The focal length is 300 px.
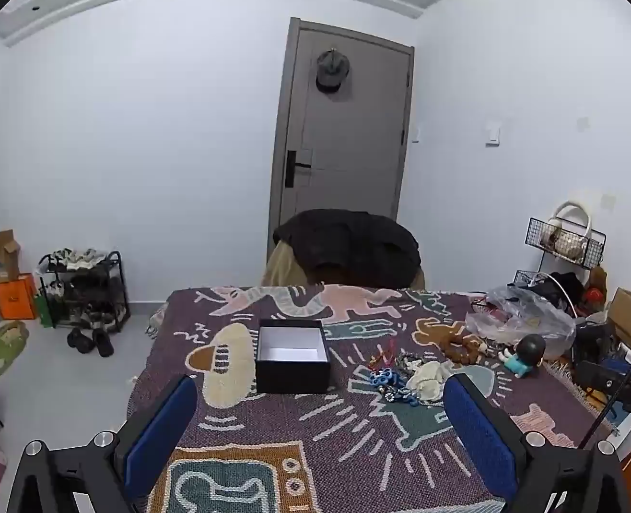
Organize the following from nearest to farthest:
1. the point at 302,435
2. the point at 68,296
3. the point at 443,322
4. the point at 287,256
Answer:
the point at 302,435 < the point at 443,322 < the point at 287,256 < the point at 68,296

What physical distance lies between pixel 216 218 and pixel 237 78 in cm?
90.6

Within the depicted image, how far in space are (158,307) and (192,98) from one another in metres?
1.420

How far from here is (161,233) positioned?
172.7 centimetres

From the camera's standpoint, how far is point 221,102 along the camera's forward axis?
1573 millimetres

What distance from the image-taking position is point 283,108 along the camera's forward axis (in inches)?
65.65

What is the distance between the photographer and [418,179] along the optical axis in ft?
5.847

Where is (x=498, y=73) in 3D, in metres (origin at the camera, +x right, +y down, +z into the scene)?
(0.853, -0.902, 1.002)

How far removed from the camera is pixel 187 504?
7.75 inches

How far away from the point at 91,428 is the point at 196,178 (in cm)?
150.5

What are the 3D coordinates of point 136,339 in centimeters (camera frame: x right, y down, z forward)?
(-114.4, 49.3, 157.5)

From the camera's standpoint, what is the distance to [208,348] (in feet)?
1.547

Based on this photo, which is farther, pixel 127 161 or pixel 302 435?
pixel 127 161

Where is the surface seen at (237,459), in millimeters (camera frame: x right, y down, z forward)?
(-91, 227, 267)

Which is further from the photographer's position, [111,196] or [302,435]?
[111,196]

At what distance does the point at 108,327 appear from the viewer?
1.515m

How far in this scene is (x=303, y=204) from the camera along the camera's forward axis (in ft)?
6.225

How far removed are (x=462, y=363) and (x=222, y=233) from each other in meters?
1.649

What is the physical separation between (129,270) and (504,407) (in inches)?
82.63

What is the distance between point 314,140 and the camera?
1782 mm

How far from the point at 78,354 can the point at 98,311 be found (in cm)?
33.4

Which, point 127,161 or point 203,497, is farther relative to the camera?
point 127,161

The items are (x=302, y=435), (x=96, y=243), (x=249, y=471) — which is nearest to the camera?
(x=249, y=471)
